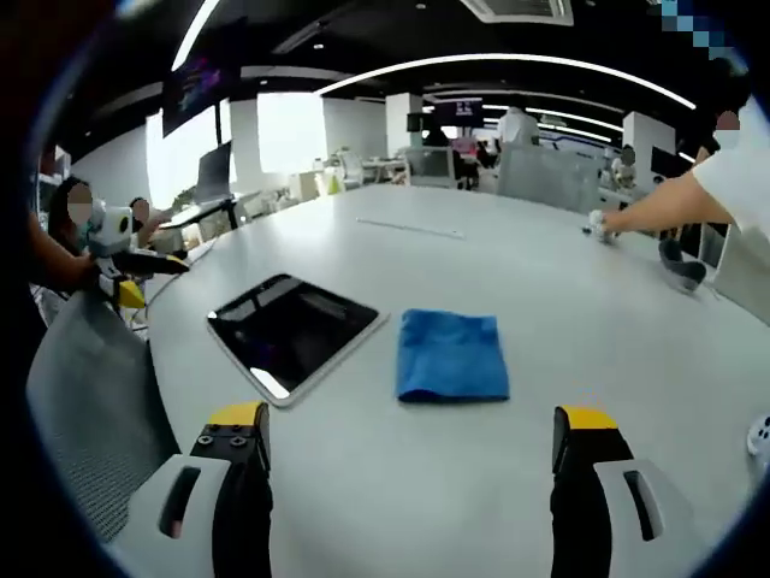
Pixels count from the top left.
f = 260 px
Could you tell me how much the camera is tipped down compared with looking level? 31 deg
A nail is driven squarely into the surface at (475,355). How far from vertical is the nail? 4 deg
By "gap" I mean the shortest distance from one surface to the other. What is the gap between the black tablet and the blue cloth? 4cm
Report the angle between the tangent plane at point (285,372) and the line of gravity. 89 deg
